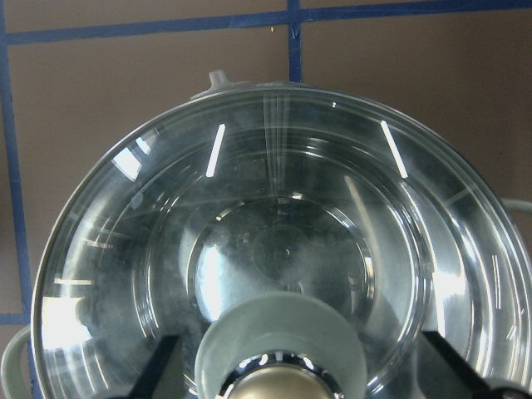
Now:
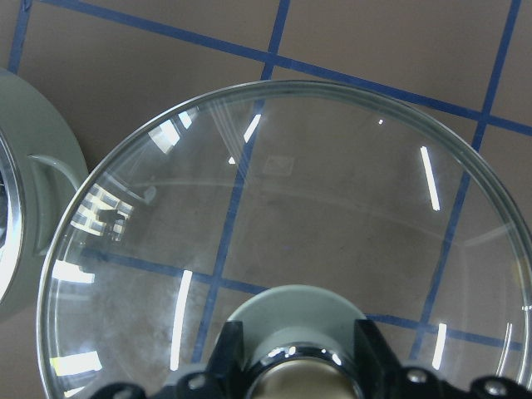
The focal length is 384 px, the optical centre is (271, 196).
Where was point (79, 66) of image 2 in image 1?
[374, 83]
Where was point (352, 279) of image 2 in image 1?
out of view
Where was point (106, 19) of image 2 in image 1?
[393, 15]
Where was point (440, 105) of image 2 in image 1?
out of view
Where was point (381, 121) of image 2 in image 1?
out of view
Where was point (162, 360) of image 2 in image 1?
out of view
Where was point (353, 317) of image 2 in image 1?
moved
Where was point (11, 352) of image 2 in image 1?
out of view
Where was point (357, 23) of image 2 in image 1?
out of view
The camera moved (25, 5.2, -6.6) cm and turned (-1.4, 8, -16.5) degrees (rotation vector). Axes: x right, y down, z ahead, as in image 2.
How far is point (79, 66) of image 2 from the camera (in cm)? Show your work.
Match in image 1: (374, 83)
Lens distortion: small
Without the rotation = (374, 83) rotated by (1.4, -8, 16.5) degrees = (348, 102)
Disparity in x = 348 - 79 = 269 px
Pixels from centre = 348 - 271 = 77 px
Depth = (focal length · move right - pixels from centre · move ahead) / disparity = (384 · 25 - 77 · (-6.6)) / 269 = (9600 - (-508.2)) / 269 = 10108.2 / 269 = 37.6 cm
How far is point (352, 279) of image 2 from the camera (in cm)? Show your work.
Match in image 1: out of view, so can't triangulate
Depth ≈ 39.5 cm
